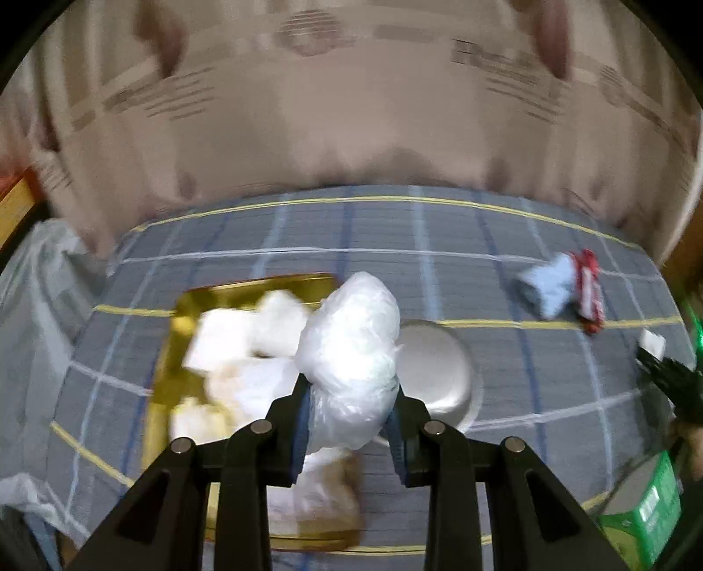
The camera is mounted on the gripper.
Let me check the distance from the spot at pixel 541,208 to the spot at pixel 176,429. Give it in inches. Looks like 24in.
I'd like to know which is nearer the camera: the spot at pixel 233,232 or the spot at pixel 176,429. That would be the spot at pixel 176,429.
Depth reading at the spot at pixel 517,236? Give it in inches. Roughly 14in from the viewpoint.
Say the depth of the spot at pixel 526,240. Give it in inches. 13in or so.
